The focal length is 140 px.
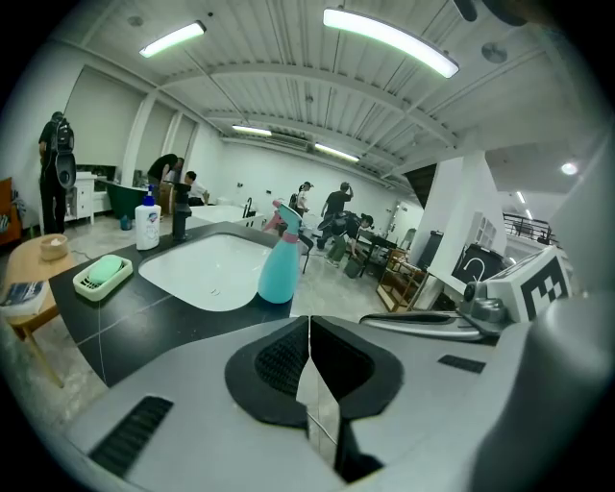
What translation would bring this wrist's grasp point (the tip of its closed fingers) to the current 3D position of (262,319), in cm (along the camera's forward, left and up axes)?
(13.1, 9.0, -8.1)

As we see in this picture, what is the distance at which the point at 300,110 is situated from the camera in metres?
2.415

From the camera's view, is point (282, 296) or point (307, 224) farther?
point (307, 224)

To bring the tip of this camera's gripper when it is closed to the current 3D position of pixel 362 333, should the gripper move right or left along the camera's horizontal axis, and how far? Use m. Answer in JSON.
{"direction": "right", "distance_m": 0.022}

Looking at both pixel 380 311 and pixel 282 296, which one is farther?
pixel 380 311

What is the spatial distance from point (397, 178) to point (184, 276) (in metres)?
5.024

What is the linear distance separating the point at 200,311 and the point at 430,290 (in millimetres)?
2285

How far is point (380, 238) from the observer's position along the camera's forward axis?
8.685 feet

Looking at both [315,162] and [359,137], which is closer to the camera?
[359,137]

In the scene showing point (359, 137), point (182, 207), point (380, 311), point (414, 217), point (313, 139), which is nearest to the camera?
point (182, 207)

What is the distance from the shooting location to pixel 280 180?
438.2 centimetres

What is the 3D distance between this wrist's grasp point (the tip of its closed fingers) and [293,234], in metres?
0.189

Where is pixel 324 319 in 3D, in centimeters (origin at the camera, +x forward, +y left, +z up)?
(10.4, -1.2, -5.7)

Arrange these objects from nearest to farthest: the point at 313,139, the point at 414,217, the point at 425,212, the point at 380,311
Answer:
the point at 380,311 → the point at 425,212 → the point at 313,139 → the point at 414,217

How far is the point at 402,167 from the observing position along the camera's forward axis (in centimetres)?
289.6

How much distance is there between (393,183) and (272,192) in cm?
385.3

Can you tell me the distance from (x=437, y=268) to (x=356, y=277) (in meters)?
1.380

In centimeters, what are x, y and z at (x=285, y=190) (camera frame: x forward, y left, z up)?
(446.2, 71.5, 176.1)

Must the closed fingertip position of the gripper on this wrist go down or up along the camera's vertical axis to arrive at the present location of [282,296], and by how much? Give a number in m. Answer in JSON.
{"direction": "down", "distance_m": 0.053}

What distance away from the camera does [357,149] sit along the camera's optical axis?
304.0cm

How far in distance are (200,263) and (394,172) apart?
4.454 metres

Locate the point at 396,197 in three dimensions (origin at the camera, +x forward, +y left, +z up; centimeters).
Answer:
(437.1, -300.6, 163.9)

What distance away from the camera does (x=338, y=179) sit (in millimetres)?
4350

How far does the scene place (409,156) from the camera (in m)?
2.579

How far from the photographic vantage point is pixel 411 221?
4244 millimetres

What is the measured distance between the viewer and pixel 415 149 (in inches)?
90.06

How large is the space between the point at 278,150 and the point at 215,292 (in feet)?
16.593
